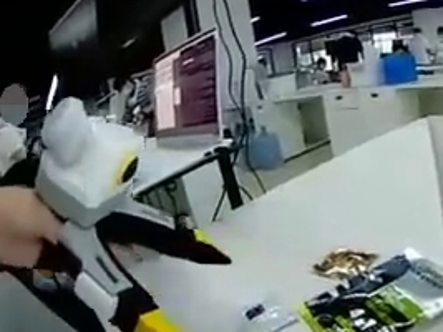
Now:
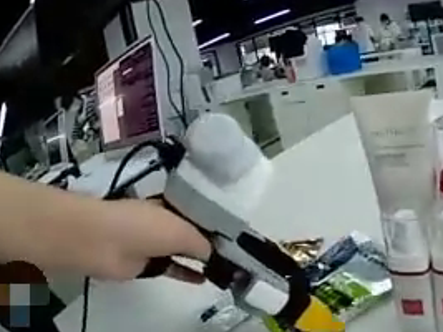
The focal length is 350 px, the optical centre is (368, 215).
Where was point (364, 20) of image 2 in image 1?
[421, 32]
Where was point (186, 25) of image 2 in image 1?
[245, 21]
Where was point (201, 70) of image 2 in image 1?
[256, 67]
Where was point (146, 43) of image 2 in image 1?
[210, 36]
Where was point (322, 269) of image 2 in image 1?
[374, 282]
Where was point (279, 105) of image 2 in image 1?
[332, 109]
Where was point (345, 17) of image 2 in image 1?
[403, 27]
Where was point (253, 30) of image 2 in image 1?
[309, 32]
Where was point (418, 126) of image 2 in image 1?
out of view
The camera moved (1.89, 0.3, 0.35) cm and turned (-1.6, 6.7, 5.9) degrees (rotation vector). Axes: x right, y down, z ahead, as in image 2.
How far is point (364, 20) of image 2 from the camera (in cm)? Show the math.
Match in image 1: (421, 32)
Lens distortion: too large to triangulate
Estimated depth: about 512.1 cm
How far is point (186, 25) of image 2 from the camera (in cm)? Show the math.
Match in image 1: (245, 21)
Lens distortion: too large to triangulate
Estimated depth: about 383.1 cm
